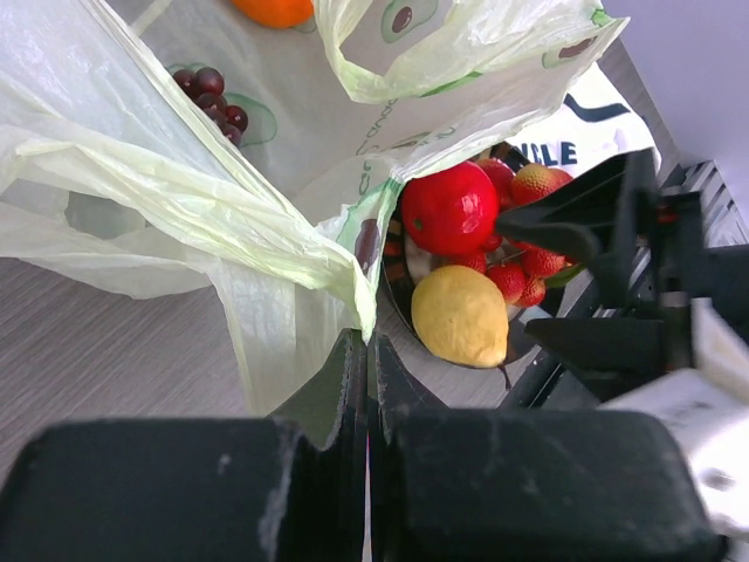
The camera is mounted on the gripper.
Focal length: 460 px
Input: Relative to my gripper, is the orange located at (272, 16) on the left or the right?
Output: left
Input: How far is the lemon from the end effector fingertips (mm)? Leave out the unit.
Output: 202
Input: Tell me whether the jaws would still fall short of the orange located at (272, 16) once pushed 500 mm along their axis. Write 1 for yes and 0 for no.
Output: 0
